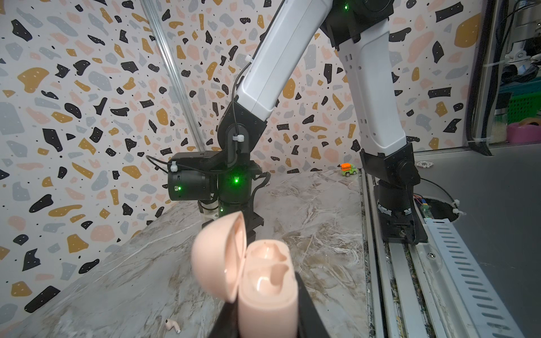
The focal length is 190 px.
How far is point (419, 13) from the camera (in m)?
0.52
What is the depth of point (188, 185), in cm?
28.0
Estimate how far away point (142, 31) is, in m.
0.74
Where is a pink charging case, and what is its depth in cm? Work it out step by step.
Position in the image: (217, 248)
Edge pixels: (226, 301), (288, 250)
Apparent size = √((288 - 226)² + (301 - 250)²) = 80 px
Actual size ≈ 3.0 cm
Depth = focal length × actual size / apparent size = 190 × 3.0 / 80 = 7.1 cm
